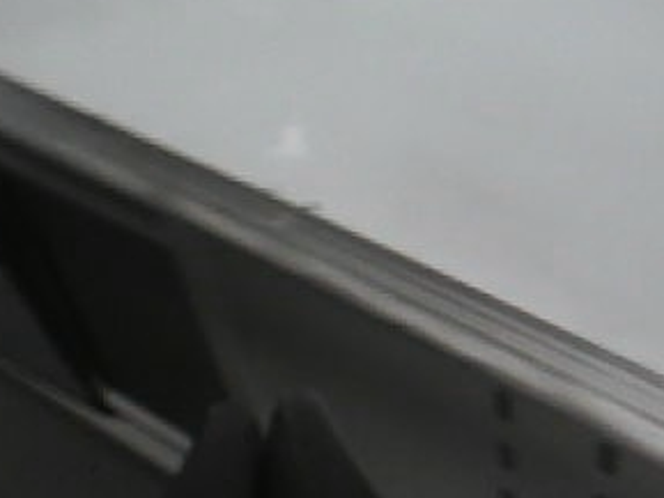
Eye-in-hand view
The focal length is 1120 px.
Input: Which object, point x=44, y=113 or point x=621, y=44, has more distance to the camera?
Output: point x=44, y=113
Input: closer to camera: point x=626, y=10 or point x=297, y=414?
Output: point x=297, y=414
Input: Judging from the image, how far is the ledge at pixel x=442, y=308 from point x=297, y=414? Report lengths in m. Digits only.
Output: 0.188
